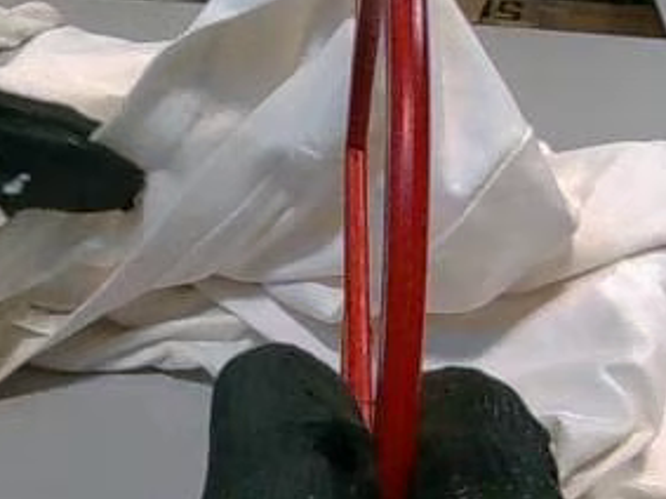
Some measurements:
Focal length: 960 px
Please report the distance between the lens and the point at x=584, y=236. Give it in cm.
The camera is 30.7 cm from the point at x=584, y=236.

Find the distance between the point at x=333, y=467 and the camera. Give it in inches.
The depth is 2.8 in.

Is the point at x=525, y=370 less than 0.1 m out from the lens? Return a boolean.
false

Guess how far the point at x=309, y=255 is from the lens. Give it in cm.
30.9 cm from the camera.

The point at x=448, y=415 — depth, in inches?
The point at x=448, y=415 sits about 3.2 in away.

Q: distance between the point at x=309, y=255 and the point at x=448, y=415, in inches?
9.0 in

